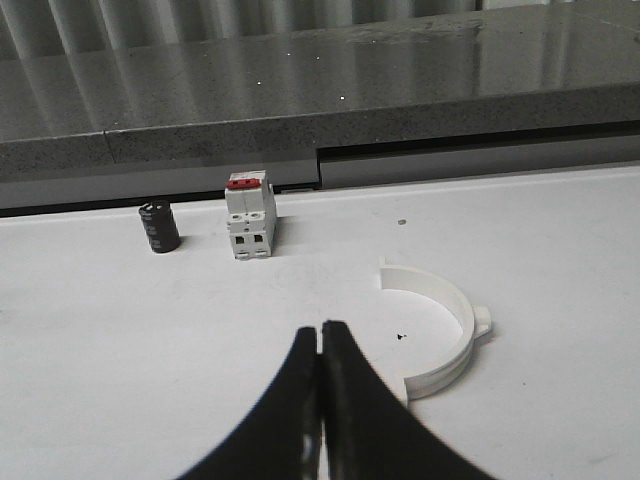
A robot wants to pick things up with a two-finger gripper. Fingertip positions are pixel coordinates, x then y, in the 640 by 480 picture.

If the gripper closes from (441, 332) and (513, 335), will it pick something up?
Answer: Yes

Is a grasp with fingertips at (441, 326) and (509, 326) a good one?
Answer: Yes

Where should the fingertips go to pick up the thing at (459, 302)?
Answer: [[444, 323], [502, 321]]

